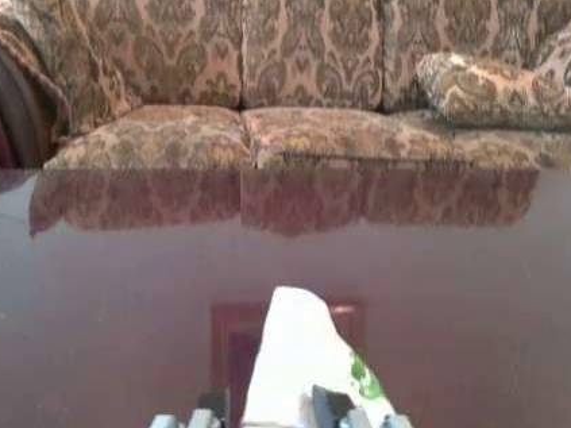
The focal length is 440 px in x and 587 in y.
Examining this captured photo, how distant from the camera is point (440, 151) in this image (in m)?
1.188

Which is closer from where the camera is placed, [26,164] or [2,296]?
[2,296]

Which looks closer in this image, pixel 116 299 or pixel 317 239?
pixel 116 299

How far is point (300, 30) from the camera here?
5.374ft

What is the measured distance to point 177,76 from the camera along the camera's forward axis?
155.6 centimetres

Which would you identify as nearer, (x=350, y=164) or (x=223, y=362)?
(x=223, y=362)

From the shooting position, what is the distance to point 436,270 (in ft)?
1.494

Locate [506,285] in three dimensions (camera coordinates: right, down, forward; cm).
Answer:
(21.0, 5.2, 43.7)

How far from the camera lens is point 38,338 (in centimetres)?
31.2

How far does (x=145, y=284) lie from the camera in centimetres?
39.2

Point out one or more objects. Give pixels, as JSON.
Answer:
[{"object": "wrapper", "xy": [296, 366]}]

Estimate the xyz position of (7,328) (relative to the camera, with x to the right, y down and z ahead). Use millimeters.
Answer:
(-217, 66, 317)

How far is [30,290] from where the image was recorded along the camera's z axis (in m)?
0.366

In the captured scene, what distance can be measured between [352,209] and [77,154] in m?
0.741

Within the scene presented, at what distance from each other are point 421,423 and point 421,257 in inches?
8.98

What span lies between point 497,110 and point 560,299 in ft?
3.494

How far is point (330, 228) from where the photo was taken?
53.2 centimetres

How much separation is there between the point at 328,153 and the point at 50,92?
70.7 centimetres
